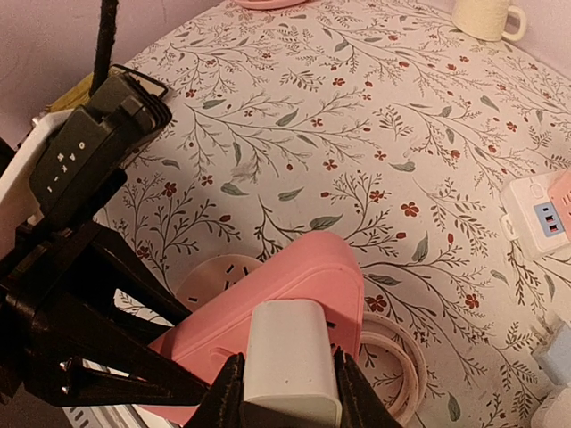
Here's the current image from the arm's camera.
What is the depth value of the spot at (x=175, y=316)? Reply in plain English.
Approximately 139 mm.
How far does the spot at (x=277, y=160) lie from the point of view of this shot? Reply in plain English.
Roughly 321 mm.
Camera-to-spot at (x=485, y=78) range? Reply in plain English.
Approximately 346 mm.
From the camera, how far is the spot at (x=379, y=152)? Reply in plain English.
Close to 308 mm.
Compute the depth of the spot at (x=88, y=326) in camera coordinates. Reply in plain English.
92 mm.
